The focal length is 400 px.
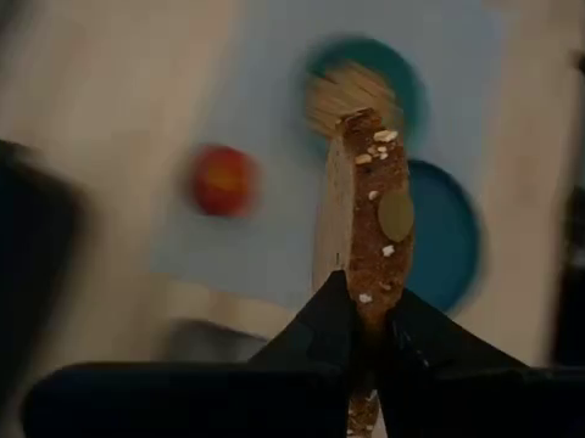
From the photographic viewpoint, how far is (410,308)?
7.9cm

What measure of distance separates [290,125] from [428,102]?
19.3cm

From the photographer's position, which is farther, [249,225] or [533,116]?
[533,116]

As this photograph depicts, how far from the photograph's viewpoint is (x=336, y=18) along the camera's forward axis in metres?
0.520

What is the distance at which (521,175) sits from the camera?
0.516m

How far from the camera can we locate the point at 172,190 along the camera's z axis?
0.445 metres

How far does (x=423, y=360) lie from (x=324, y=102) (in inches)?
16.35

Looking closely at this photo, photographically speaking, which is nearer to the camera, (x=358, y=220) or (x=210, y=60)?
(x=358, y=220)

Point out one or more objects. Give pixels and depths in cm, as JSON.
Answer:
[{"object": "seeded toast slice", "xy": [372, 208], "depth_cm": 8.1}]

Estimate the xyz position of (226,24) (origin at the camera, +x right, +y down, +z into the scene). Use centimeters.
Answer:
(-8.1, -23.9, 49.4)

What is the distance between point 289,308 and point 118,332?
0.571ft

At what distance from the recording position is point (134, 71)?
1.525ft

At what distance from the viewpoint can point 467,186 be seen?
50.0 cm

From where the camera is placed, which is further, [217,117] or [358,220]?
[217,117]

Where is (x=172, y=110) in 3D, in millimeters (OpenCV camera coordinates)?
(-135, -124, 462)

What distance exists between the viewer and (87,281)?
416 mm

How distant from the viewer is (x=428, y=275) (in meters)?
0.462

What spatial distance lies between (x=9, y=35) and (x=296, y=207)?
1.181ft
